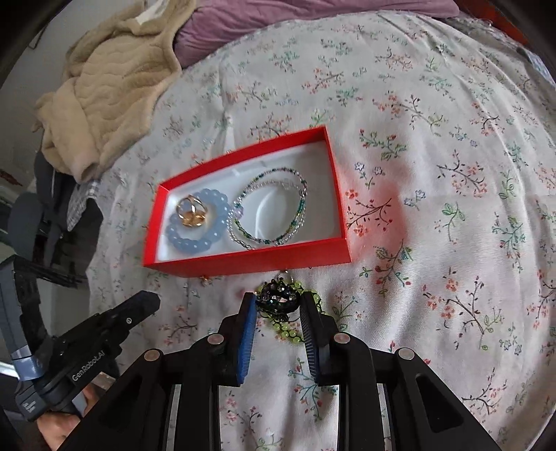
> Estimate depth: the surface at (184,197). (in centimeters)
approximately 19.9 centimeters
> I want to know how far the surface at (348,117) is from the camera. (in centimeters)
approximately 19.2 centimeters
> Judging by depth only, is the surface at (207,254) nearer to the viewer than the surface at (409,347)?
no
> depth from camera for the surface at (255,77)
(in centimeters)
approximately 24.8 centimeters
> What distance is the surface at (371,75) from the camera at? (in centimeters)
approximately 19.1 centimeters
